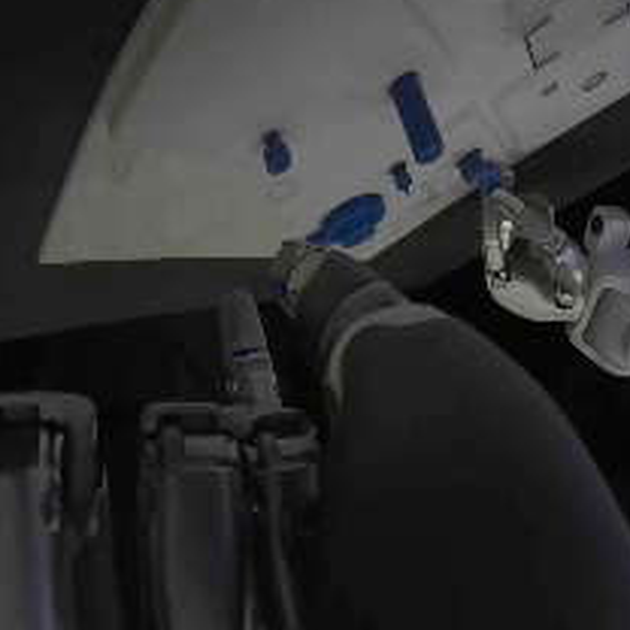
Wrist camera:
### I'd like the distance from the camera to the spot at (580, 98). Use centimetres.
The depth is 29.4 centimetres.

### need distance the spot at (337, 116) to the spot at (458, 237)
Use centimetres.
Roughly 44.4 centimetres.

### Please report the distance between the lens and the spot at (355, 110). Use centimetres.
The camera is 20.6 centimetres from the spot at (355, 110).

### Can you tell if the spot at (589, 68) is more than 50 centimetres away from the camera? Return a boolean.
False

